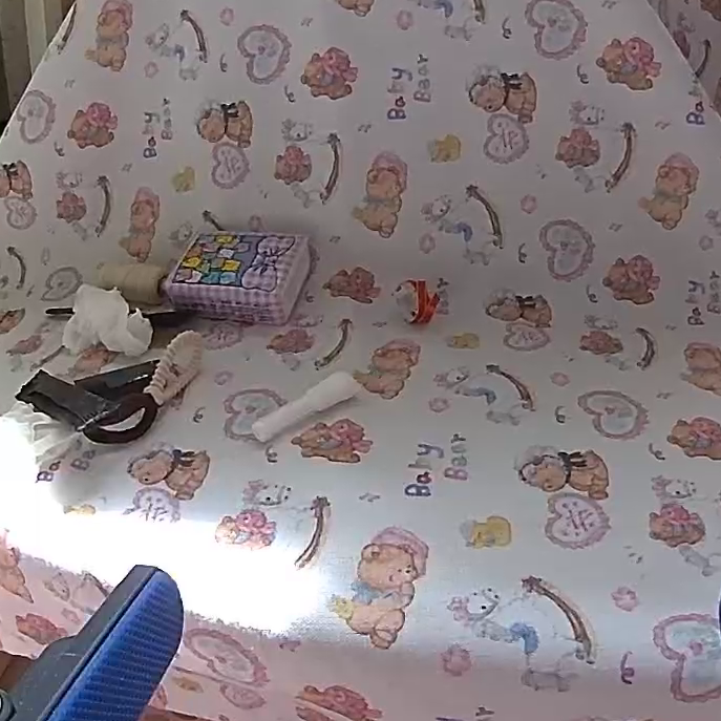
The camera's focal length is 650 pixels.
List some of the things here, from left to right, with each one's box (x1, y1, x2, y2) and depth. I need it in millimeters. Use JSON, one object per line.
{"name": "black plastic clip", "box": [17, 361, 160, 444], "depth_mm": 259}
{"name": "crumpled white tissue", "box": [63, 283, 152, 357], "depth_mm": 317}
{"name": "purple patterned box", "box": [162, 232, 312, 324], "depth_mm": 336}
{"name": "white tube", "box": [250, 370, 363, 443], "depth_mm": 292}

